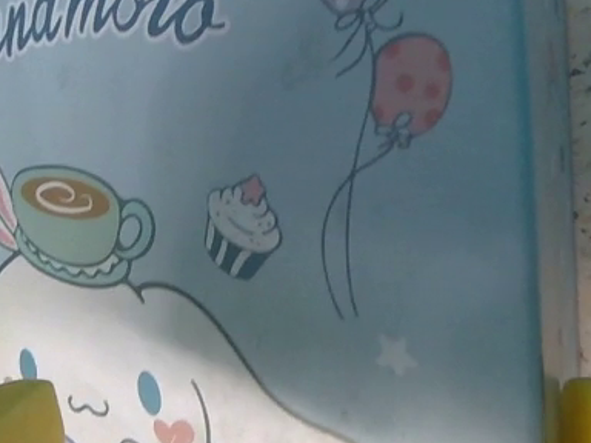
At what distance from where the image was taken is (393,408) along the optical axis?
0.087 metres

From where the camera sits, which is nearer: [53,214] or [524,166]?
[524,166]

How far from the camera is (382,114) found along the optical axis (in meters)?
0.079

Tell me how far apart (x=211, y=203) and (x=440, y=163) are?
0.038 meters

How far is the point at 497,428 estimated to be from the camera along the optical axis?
80 mm

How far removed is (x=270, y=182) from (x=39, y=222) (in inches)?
2.17

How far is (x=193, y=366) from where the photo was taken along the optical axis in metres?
0.105

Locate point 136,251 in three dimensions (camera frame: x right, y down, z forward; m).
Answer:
(-0.028, 0.005, 0.107)

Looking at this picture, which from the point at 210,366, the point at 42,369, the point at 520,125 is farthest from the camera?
the point at 42,369

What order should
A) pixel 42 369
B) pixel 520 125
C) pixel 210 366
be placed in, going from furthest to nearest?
pixel 42 369 → pixel 210 366 → pixel 520 125

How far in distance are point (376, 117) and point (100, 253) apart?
2.34 inches

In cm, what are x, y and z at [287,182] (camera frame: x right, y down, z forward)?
(-0.1, -0.6, 8.8)

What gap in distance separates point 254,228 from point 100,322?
1.63 inches

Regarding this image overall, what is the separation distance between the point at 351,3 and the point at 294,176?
25mm

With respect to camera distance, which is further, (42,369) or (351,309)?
(42,369)

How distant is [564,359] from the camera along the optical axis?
10.6 centimetres

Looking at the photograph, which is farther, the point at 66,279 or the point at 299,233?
the point at 66,279

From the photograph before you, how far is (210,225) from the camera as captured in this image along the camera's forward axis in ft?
0.318

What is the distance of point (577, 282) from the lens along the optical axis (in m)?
0.141

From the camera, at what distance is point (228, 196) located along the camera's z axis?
0.309 ft

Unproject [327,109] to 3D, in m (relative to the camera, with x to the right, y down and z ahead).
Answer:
(0.004, -0.016, 0.083)

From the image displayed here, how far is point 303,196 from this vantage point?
8.7cm

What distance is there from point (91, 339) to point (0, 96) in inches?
2.02
